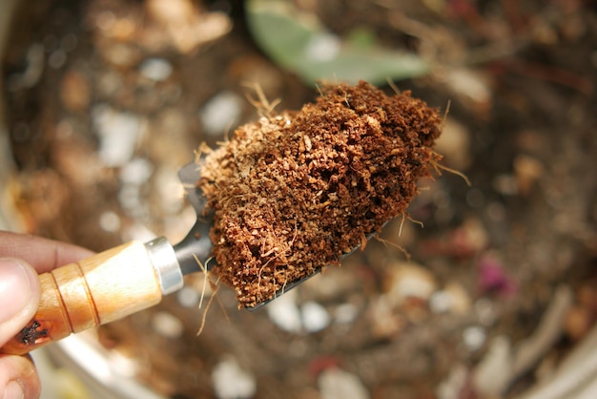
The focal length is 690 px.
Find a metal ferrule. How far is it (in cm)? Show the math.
Location: (165, 264)
Edges: (155, 239), (174, 291)
Apparent size = √((174 − 155)² + (291 − 239)²) = 55 px
Actual size ≈ 1.6 cm
Distance = focal length × actual size ÷ apparent size = 690 × 1.6 ÷ 55 = 20.1 cm
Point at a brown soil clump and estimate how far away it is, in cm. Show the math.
Location: (314, 183)
Edges: (215, 254), (426, 105)
Apparent size = √((426 − 215)² + (254 − 105)²) = 258 px
Actual size ≈ 7.2 cm
Distance = focal length × actual size ÷ apparent size = 690 × 7.2 ÷ 258 = 19.3 cm
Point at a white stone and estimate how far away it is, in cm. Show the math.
Location: (115, 134)
Edges: (109, 106), (123, 165)
Apparent size = √((123 − 109)² + (165 − 106)²) = 61 px
Actual size ≈ 2.8 cm
Distance = focal length × actual size ÷ apparent size = 690 × 2.8 ÷ 61 = 31.7 cm
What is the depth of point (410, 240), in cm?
30.9
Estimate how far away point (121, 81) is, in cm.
32.4
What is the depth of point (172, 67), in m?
0.324
